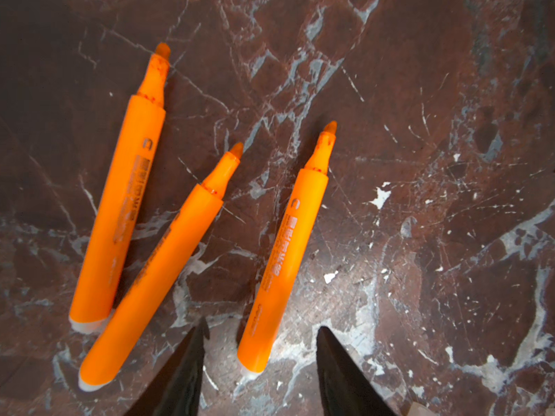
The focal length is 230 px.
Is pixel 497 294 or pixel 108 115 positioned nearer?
pixel 108 115

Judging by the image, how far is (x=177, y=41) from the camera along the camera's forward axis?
0.357 ft

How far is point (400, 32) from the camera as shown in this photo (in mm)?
132

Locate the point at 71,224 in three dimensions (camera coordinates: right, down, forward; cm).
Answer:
(-9.7, 0.7, 10.3)

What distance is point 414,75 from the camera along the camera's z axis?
135 mm

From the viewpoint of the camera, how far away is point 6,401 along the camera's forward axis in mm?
101

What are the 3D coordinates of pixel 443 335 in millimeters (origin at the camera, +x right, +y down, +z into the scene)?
(98, 71, 147)

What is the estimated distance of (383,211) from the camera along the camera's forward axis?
0.14 m

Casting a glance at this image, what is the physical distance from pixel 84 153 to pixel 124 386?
10.9cm

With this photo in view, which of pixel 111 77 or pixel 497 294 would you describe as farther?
pixel 497 294

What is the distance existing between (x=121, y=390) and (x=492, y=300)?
21.5 centimetres

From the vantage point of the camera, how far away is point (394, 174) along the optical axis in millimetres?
135

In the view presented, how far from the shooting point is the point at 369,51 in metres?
0.13

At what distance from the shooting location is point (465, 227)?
0.15 metres

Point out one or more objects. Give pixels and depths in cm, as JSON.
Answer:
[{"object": "orange pens", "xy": [160, 260], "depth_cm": 10.1}]

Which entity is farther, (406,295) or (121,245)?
(406,295)

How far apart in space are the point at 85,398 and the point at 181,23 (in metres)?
0.18

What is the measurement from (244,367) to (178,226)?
0.260 ft
